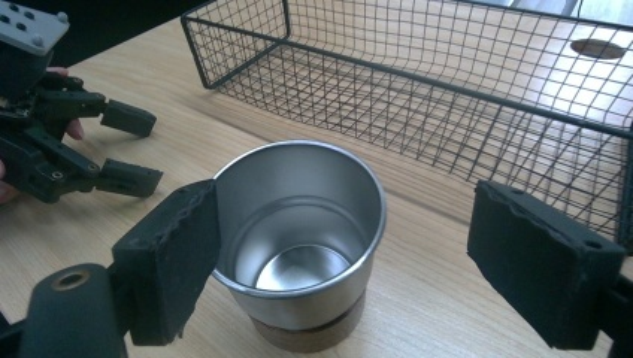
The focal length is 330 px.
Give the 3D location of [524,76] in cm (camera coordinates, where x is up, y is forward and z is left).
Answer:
(10.6, 33.0, -21.5)

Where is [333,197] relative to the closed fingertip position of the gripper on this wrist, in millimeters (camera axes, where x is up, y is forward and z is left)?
(-1, 63, -1)

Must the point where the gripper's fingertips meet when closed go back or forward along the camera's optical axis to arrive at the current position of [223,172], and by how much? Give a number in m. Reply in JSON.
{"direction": "forward", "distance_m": 0.037}

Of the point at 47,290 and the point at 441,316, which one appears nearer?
the point at 47,290

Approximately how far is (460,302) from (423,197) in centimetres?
7.6

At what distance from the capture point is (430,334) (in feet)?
0.557

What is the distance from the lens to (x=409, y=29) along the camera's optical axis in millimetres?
429

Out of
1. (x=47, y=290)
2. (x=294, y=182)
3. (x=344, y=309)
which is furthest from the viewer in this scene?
(x=294, y=182)

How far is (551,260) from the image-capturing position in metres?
0.067

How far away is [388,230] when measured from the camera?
0.216 m

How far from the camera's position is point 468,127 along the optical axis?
0.922 ft

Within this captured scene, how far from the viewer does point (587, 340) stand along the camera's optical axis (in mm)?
67

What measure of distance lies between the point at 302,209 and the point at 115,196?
167mm

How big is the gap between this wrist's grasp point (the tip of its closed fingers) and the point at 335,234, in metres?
0.085

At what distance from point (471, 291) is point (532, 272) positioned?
12.7 cm

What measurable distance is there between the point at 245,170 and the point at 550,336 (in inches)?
5.12

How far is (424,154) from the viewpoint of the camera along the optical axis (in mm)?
262

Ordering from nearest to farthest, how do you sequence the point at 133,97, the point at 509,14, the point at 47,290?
1. the point at 47,290
2. the point at 133,97
3. the point at 509,14

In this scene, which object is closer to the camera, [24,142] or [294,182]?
[294,182]

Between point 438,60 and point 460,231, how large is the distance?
23.4 centimetres

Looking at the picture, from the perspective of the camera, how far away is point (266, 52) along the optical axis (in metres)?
0.403

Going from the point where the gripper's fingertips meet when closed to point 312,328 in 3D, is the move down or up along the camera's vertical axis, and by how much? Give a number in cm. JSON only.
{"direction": "down", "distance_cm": 5.6}

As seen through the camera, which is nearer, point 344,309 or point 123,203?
point 344,309

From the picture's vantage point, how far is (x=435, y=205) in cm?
22.7

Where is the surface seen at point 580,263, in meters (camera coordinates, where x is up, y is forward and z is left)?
(-0.016, 0.061, -0.050)

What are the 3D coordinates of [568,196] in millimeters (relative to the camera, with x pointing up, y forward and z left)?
(-11, 223, -176)

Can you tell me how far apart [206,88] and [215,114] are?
4.1cm
